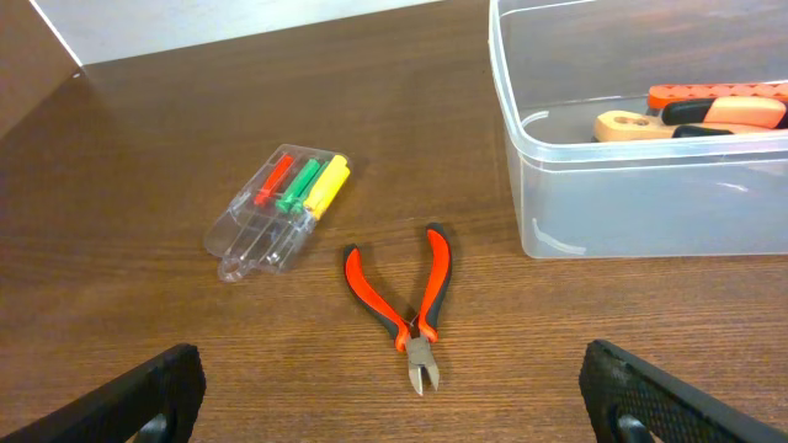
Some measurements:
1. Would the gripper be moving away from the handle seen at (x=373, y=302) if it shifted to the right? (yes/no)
yes
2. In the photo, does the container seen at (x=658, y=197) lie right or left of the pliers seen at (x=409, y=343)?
right
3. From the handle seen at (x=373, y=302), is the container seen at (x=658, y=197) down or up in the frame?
up
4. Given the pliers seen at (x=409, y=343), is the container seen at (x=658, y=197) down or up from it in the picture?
up
